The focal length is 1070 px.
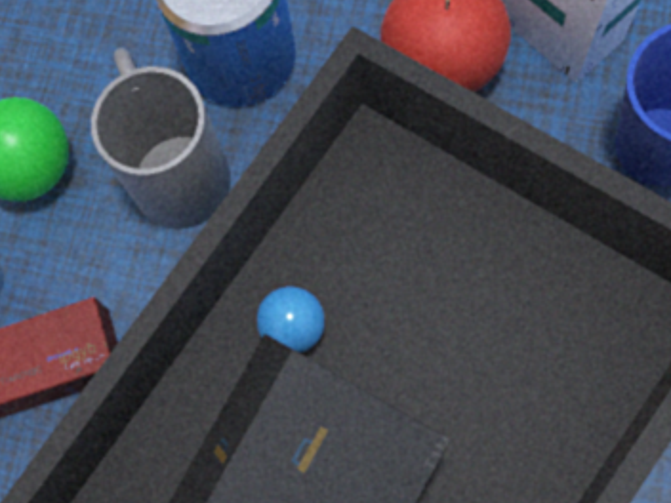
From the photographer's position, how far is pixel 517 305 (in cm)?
65.4

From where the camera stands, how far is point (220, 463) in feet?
1.773

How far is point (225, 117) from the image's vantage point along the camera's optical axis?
2.301 feet

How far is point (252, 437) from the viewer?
1.743 feet

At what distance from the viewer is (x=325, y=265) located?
667 millimetres

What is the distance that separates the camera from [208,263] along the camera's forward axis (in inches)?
23.79

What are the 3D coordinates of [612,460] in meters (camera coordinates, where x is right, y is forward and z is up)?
(0.145, 0.600, -0.111)

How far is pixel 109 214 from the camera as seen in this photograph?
68.7 cm

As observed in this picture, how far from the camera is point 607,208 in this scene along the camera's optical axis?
613mm

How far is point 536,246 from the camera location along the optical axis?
0.664 m
